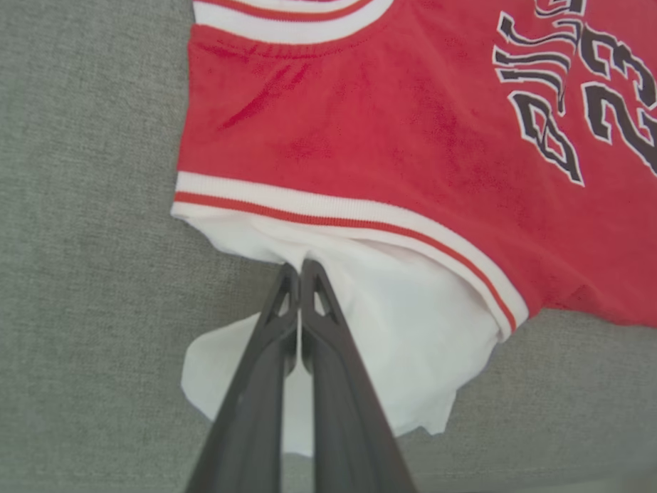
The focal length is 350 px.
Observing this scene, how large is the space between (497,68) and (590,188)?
0.083m

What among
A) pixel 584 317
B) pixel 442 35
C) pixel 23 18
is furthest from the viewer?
pixel 584 317

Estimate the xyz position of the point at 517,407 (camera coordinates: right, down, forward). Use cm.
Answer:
(9.5, 8.2, 18.6)

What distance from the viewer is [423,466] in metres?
0.175

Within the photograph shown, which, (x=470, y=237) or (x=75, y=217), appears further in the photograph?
(x=470, y=237)

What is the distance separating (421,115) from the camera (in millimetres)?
152

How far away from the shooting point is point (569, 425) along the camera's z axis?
0.199m

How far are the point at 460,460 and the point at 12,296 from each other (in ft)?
0.686

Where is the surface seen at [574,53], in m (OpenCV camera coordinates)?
(0.136, -0.107, 0.195)

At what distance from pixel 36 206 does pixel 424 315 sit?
0.459 ft

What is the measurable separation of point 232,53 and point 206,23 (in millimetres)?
14

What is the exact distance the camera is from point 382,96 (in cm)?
14.7

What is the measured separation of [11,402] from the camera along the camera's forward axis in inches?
4.29

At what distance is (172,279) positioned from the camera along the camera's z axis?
4.76 inches

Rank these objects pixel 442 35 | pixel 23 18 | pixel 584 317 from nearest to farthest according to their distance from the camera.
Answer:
pixel 23 18 < pixel 442 35 < pixel 584 317

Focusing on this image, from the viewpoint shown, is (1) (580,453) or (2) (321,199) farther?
(1) (580,453)

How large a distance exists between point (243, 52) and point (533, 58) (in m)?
0.151

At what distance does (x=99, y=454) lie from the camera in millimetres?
123

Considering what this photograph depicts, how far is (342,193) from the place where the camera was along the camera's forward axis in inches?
5.19

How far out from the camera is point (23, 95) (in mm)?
103

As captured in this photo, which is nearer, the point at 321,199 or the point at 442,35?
the point at 321,199

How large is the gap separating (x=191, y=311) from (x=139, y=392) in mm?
36

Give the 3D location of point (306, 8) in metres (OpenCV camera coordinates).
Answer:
(-0.009, -0.096, 0.134)
